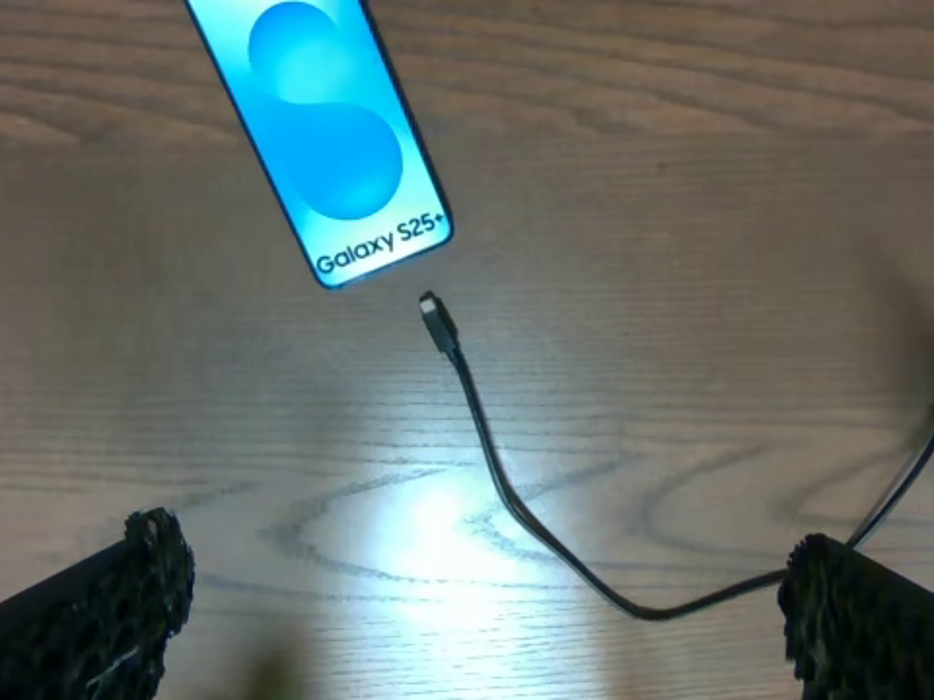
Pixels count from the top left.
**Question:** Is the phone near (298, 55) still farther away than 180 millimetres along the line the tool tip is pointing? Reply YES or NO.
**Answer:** YES

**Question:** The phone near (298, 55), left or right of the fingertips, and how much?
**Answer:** 86 millimetres to the left to line up with the phone near (298, 55).

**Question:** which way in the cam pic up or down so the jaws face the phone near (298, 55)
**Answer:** Looks like up.

